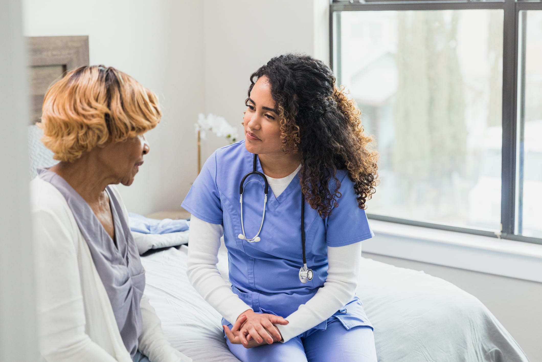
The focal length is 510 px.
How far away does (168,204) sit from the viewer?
10.1 ft

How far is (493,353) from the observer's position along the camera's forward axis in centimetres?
156

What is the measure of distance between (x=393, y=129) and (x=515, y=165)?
0.65m

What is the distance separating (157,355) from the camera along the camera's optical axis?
0.97m

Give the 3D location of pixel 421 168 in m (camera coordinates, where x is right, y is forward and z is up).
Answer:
(0.79, 2.71, 0.07)

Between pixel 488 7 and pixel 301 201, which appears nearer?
pixel 301 201

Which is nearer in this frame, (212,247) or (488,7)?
(212,247)

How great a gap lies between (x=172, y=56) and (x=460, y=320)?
7.12 feet

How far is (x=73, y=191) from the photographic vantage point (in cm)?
78

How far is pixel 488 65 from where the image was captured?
7.94 ft

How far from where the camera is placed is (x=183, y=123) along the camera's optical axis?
309 cm

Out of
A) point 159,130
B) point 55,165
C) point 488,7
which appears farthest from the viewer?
point 159,130

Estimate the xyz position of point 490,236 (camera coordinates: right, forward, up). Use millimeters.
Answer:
(1062, 2480, -268)

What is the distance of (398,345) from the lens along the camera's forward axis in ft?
4.75

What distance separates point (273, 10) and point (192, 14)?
548 mm

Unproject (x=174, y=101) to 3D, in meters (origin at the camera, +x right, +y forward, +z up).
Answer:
(-0.57, 3.03, 0.47)

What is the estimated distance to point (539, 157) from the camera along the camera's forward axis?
7.63ft

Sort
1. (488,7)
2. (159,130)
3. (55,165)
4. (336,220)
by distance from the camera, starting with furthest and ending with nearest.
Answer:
(159,130) → (488,7) → (336,220) → (55,165)

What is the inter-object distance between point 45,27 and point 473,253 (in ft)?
7.24

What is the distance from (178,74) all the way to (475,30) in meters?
1.64

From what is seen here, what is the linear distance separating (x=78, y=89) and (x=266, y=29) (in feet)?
7.40

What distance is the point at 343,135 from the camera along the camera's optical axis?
1.38 meters
